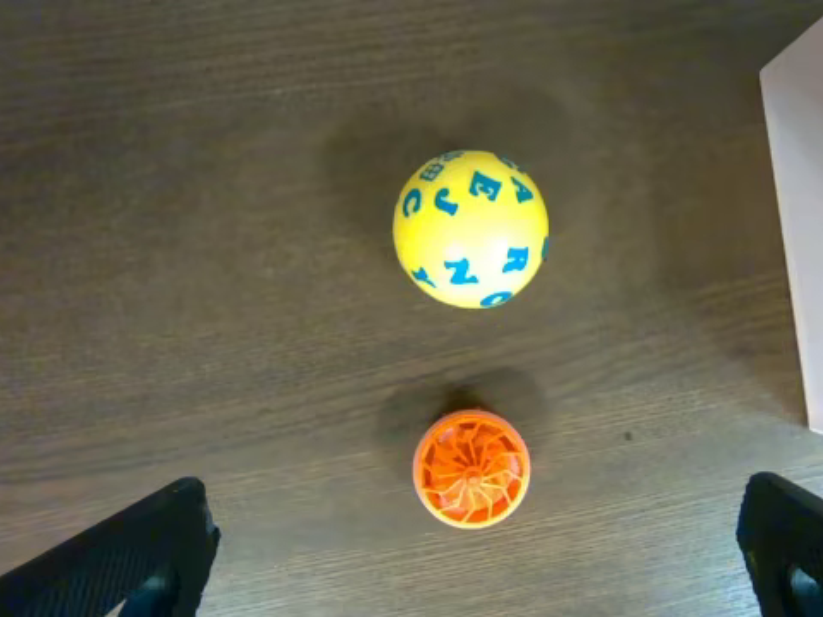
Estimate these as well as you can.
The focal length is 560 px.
Question: Suppose the gripper picks items starting from the bottom of the frame and working up. Which of the orange disc toy or the yellow ball does it pick second?
Answer: the yellow ball

Question: If you read the image row by row starting at the top edge, which of the yellow ball or the orange disc toy comes up first?
Answer: the yellow ball

